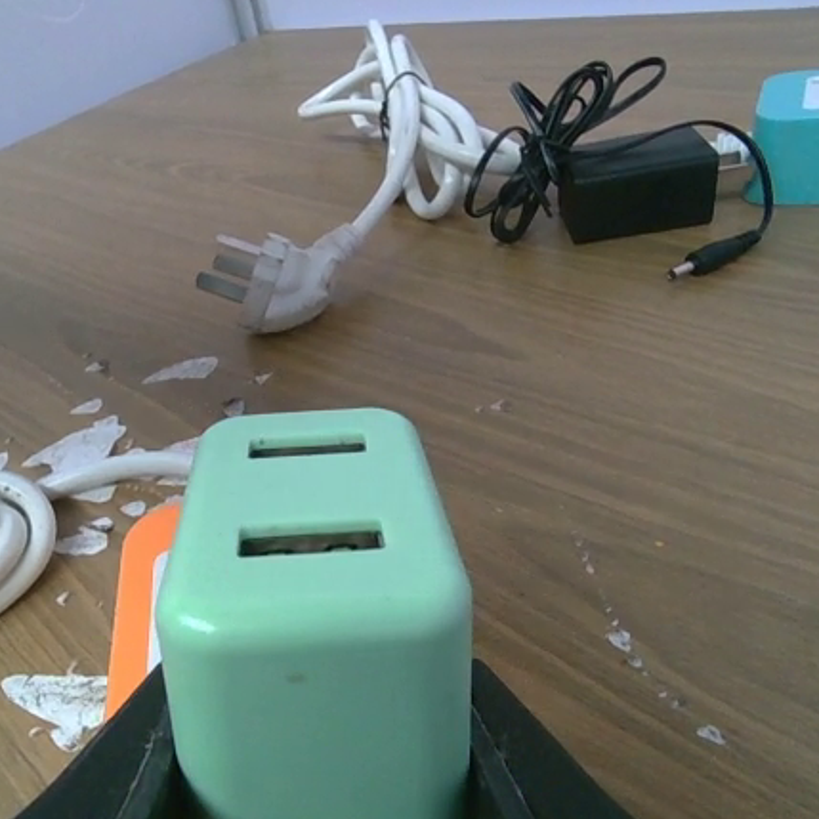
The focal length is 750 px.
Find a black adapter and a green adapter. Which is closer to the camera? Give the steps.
Black adapter: pixel (646, 188), depth ≈ 25.7 cm
Green adapter: pixel (314, 630), depth ≈ 6.1 cm
Compare the depths: 6.1 < 25.7
Closer: green adapter
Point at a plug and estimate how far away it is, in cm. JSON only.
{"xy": [279, 283], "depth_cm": 25.2}
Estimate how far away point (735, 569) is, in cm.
14.8
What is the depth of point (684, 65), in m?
0.37
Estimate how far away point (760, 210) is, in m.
0.25
